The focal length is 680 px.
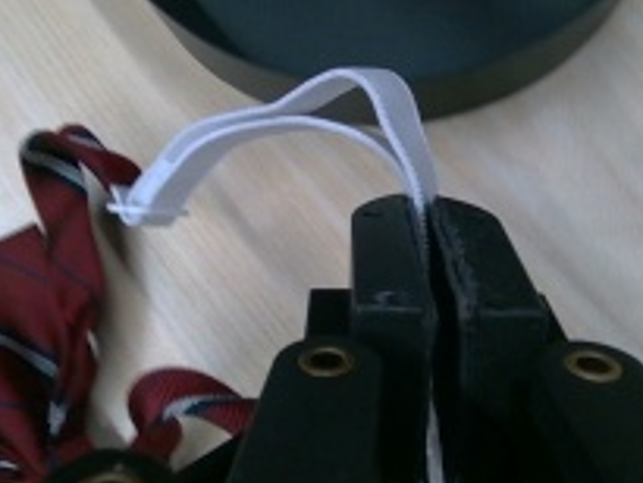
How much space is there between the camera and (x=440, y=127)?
0.178m

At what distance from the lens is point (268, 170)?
181 millimetres

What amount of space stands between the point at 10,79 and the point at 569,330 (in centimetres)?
16.7

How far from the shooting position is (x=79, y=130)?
0.187 m

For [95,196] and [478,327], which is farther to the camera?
[95,196]

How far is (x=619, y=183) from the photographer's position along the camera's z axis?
0.557 ft

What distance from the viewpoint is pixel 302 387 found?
68mm

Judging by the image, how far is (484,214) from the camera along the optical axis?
10.1cm

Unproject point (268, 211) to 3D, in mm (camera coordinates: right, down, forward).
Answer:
(-14, -8, 179)

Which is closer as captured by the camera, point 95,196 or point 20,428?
point 20,428

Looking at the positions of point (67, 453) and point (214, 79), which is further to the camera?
point (214, 79)

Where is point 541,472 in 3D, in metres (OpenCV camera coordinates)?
(0.022, 0.023, 0.067)

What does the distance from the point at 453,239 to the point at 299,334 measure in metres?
0.086

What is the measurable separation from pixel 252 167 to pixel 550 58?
81 millimetres

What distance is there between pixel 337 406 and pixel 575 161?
13.0cm

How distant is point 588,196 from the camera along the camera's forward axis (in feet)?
0.558

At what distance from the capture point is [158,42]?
192 millimetres

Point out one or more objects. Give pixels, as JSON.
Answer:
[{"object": "elastic strap", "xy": [315, 114]}]
